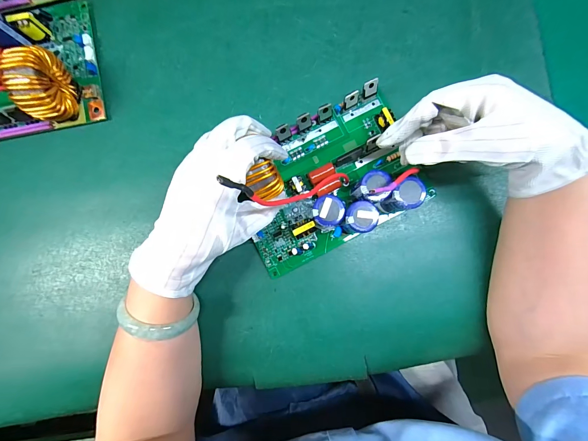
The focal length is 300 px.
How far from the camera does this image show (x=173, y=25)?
34.1 cm

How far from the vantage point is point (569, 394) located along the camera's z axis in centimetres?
23.8

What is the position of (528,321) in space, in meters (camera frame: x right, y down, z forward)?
(0.216, 0.093, 0.273)

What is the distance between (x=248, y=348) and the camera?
12.56 inches

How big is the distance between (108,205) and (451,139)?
0.35 m

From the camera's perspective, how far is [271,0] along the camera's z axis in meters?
0.34

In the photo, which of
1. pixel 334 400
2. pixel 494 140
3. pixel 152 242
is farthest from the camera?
pixel 334 400

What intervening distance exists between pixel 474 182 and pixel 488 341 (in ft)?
0.57

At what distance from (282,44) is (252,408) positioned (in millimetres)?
476

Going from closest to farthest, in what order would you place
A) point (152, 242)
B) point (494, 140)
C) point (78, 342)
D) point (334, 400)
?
point (494, 140)
point (152, 242)
point (78, 342)
point (334, 400)

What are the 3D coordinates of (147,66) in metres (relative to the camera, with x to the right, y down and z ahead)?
(-0.167, -0.176, 0.338)

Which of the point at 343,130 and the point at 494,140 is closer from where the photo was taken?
the point at 494,140

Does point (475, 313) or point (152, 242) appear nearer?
point (152, 242)

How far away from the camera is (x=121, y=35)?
13.36 inches

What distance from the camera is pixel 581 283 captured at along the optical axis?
0.25 m

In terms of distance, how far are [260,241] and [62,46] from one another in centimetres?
31.1

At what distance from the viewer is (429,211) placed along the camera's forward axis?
0.33 meters

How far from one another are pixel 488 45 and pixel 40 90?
0.47 m

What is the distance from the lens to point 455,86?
0.765 ft

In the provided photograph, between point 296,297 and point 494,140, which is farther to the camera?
point 296,297

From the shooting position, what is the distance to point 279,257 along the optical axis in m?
0.32

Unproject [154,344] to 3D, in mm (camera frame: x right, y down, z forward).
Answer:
(-122, 109, 260)

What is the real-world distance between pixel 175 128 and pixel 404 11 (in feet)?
0.95
